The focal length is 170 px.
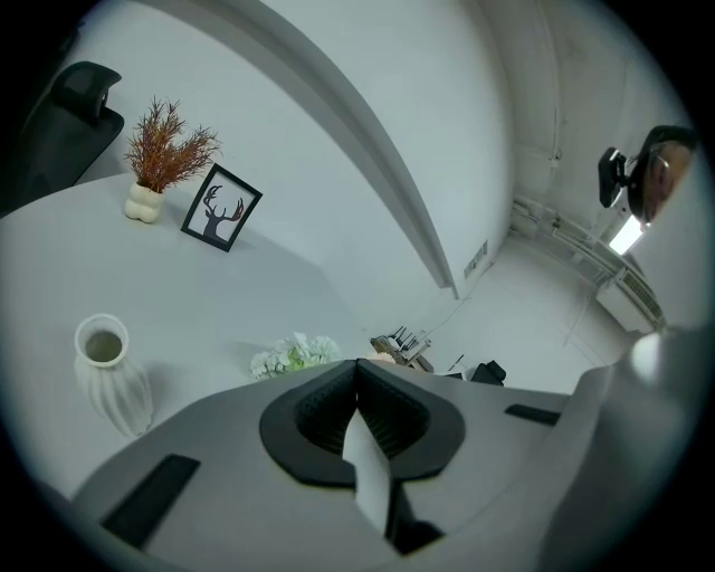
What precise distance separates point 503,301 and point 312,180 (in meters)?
2.96

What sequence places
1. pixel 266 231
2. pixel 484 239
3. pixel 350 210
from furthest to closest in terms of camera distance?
pixel 484 239, pixel 350 210, pixel 266 231

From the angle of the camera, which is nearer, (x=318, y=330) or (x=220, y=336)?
(x=220, y=336)

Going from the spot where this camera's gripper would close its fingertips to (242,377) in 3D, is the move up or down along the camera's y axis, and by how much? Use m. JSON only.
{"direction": "down", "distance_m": 0.089}

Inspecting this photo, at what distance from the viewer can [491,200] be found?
137.5 cm

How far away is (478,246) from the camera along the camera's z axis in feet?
5.87

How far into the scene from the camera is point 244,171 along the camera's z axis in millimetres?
538

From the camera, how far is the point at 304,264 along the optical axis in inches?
33.88

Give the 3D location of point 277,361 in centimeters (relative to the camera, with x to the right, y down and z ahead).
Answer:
(-11.1, 11.4, 21.5)

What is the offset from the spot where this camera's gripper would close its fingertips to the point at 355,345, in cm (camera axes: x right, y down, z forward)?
(-0.6, 15.6, 41.7)

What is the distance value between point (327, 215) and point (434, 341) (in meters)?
2.54

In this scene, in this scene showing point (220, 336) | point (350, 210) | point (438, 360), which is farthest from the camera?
point (438, 360)

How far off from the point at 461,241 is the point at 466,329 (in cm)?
155.5

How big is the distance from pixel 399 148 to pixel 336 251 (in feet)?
2.16

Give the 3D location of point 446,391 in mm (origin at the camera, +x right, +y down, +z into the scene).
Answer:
(42, 51, 64)

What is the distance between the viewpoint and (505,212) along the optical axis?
5.788ft

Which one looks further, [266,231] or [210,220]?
[266,231]

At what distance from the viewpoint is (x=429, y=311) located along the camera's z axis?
96.34 inches

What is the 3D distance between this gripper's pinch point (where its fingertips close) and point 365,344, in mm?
509

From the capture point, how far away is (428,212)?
39.40 inches

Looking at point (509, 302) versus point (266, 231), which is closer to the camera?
point (266, 231)

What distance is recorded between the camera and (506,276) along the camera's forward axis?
217.8 cm

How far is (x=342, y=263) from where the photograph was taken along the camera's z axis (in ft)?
3.57

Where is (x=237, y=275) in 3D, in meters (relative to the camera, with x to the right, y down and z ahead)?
(-0.306, -0.016, 0.386)

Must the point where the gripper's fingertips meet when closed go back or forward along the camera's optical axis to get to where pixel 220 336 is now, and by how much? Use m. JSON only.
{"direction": "forward", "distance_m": 0.118}

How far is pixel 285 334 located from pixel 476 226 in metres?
1.93

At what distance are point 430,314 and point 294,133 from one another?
106.97 inches
